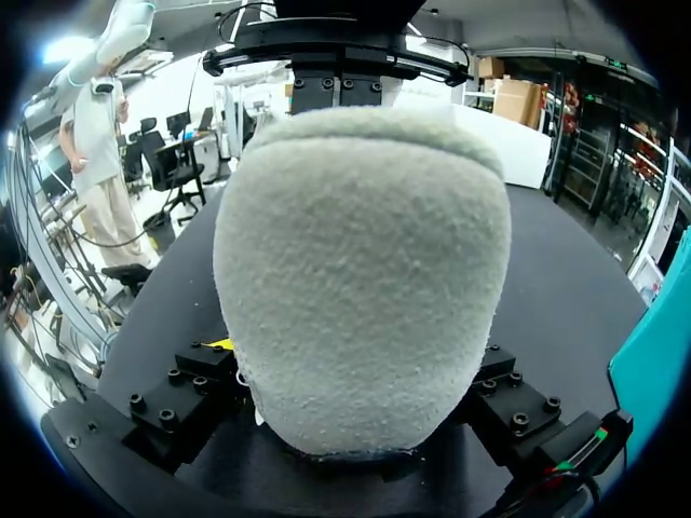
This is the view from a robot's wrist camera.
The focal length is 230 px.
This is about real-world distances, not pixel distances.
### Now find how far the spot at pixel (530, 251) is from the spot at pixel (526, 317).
Somewhere around 11.3 cm.

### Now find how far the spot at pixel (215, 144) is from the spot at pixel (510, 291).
Somewhere around 267.3 cm.

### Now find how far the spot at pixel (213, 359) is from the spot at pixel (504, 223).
Somewhere around 9.6 cm.

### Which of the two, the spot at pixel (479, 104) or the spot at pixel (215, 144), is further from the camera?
the spot at pixel (479, 104)

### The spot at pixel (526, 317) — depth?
13.4 cm, roughly.

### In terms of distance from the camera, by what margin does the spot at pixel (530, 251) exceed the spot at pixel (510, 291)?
4.6 cm, approximately.

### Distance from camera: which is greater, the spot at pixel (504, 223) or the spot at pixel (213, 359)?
The spot at pixel (213, 359) is farther.

